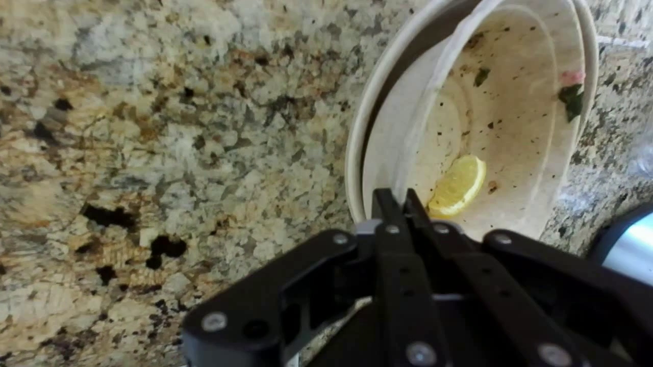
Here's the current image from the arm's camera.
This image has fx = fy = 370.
1. Locate the lemon wedge and estimate the distance from the camera (centimeters).
(459,185), 27.2 cm
